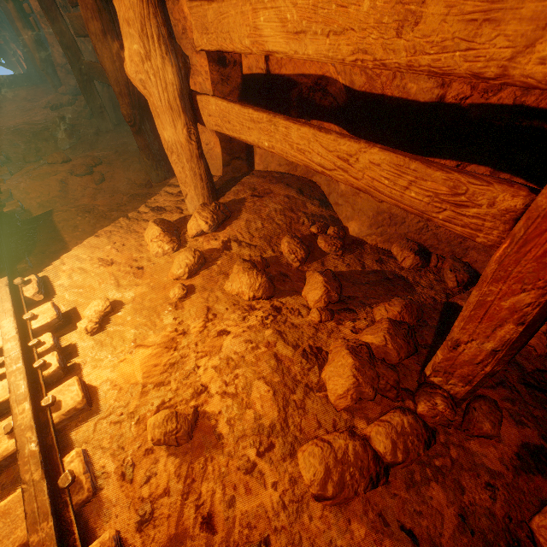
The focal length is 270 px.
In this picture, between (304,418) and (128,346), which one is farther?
(128,346)

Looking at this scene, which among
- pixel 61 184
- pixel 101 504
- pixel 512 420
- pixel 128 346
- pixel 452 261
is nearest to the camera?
pixel 101 504

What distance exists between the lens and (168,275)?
2.28 metres

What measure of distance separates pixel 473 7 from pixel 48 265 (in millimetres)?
3140

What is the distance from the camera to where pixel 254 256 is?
2.32m

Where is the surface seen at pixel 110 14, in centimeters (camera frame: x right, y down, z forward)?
(-148, -235, 248)

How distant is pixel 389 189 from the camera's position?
1310mm

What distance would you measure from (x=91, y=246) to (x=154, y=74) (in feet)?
5.24

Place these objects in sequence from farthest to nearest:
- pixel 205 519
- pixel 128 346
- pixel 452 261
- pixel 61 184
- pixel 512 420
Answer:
pixel 61 184, pixel 452 261, pixel 128 346, pixel 512 420, pixel 205 519

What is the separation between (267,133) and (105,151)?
12.1 feet

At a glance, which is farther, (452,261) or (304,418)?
(452,261)

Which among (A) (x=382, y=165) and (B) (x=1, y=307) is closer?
(A) (x=382, y=165)

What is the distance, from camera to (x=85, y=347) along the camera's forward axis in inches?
75.7

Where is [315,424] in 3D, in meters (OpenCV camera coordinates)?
(0.20, 0.72, 1.30)

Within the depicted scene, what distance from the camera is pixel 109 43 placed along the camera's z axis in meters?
2.57

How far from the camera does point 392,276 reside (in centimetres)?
214

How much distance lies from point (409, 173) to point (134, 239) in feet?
8.05

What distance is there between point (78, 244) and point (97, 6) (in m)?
2.11

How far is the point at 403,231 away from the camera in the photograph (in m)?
2.21

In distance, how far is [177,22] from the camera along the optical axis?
264 cm

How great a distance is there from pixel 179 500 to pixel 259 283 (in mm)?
1245

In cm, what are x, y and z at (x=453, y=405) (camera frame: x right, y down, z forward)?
(83, 61, 126)

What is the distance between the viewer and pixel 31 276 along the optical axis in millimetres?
2240
